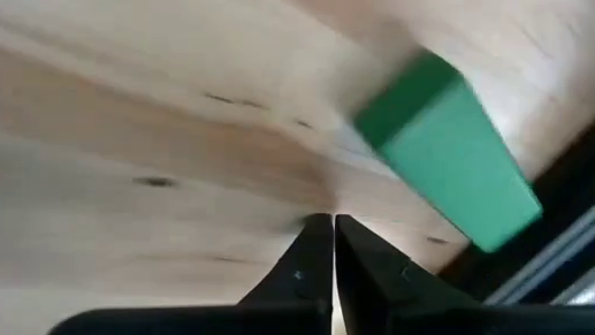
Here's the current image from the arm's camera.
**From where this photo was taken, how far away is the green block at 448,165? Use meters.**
0.092 meters

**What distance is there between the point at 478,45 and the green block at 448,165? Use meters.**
0.030 meters

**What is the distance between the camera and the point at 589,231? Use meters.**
0.143 meters

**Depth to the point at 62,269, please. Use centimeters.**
9.2 centimeters

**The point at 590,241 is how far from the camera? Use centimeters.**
15.5 centimeters

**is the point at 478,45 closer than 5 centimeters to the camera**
No

